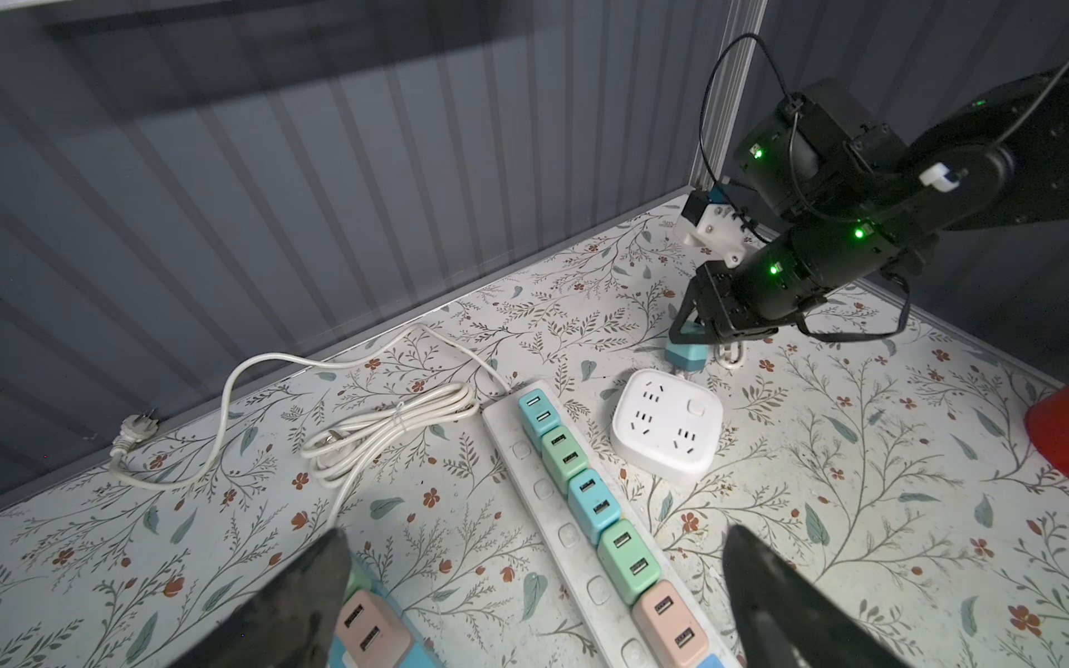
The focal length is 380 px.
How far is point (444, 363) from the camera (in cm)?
47.9
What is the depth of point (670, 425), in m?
0.369
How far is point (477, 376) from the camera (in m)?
0.463
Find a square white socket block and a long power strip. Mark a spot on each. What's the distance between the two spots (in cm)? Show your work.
Square white socket block: pixel (670, 413), depth ≈ 37.7 cm
Long power strip: pixel (603, 608), depth ≈ 27.9 cm
Offset in the image plane ≈ 14.4 cm
Depth offset = 37.7 - 27.9 = 9.8 cm
Total distance = √(offset in the image plane² + depth offset²) = √(14.4² + 9.8²) = 17.4 cm
